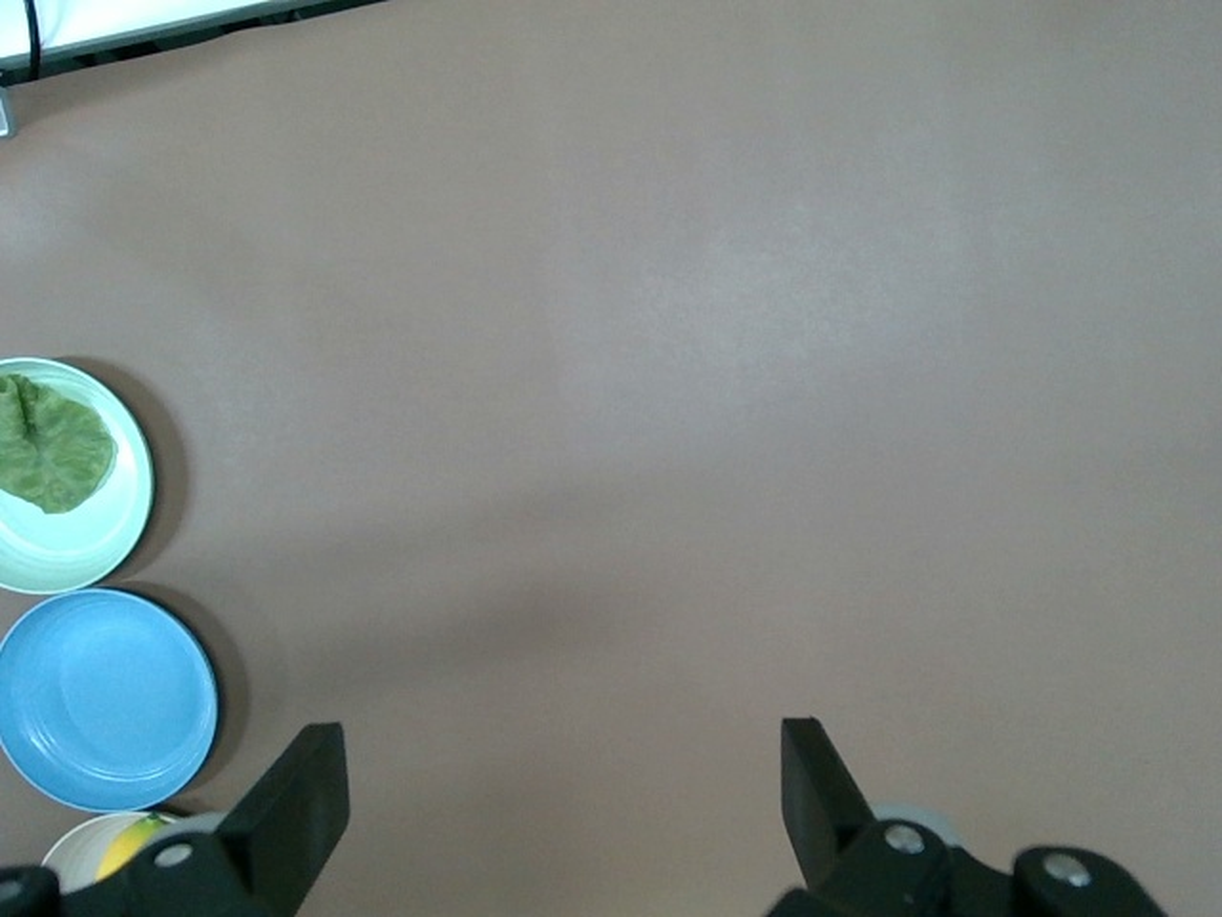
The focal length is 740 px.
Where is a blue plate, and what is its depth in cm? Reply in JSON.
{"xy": [107, 686], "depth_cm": 64.2}
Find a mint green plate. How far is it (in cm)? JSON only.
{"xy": [62, 553], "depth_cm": 63.5}
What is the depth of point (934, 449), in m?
0.601
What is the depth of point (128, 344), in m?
0.627
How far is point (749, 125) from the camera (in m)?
0.585
